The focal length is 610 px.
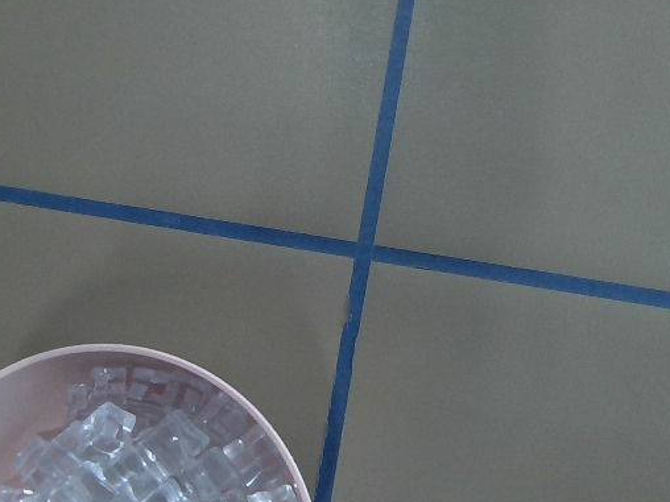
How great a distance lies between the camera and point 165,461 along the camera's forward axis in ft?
1.004

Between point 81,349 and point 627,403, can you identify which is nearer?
point 81,349

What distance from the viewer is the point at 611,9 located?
0.389 m

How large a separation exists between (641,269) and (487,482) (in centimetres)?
15.7

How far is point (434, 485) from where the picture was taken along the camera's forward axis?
1.182 ft

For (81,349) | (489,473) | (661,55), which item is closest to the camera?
(81,349)

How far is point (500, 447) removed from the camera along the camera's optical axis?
0.363m

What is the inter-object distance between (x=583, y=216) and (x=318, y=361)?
0.182m

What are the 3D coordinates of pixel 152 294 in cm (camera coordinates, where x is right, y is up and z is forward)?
(-11.3, -2.7, 37.3)

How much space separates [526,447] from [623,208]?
0.154 meters

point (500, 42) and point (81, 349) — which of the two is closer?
point (81, 349)

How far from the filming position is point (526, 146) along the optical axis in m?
0.381

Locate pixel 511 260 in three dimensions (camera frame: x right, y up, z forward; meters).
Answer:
(0.106, -0.006, 0.374)

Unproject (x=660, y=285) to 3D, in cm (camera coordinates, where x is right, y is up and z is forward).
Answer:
(19.3, -2.1, 37.2)

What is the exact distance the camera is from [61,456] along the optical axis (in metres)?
0.306

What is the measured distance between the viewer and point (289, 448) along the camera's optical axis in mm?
363

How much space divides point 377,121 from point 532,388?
0.186m

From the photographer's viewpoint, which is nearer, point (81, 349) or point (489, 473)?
point (81, 349)

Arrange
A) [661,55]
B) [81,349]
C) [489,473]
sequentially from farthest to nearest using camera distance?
[661,55] > [489,473] > [81,349]

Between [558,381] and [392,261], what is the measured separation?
12.1 cm

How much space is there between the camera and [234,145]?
382 millimetres

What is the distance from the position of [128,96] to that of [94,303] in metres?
0.133

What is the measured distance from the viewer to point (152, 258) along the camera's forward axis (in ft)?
1.231
